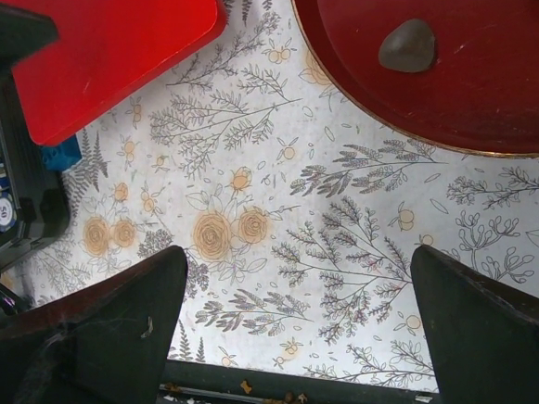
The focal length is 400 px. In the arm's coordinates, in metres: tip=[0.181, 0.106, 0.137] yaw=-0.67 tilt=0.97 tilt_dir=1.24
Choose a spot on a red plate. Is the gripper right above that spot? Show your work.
Red plate: pixel (524, 92)
Where the gripper would land: (391, 235)
Gap right in the picture ≈ 0.080 m
Gap up in the picture ≈ 0.084 m
Picture right, in the arm's axes = (cos(yaw), sin(yaw)) = (cos(-0.67), sin(-0.67)) = (0.784, -0.621)
Picture up, in the arm's axes = (-sin(yaw), cos(yaw)) = (0.621, 0.784)
Move = gap right · picture right + gap up · picture up = 0.080 · (0.784, -0.621) + 0.084 · (0.621, 0.784) = (0.115, 0.016) m
Goal = tip + move = (0.181, 0.106) + (0.115, 0.016) = (0.296, 0.122) m
Distance to move = √(0.115² + 0.016²) = 0.116 m
Lined up (within 0.02 m)? 0.116 ≥ 0.02, so no
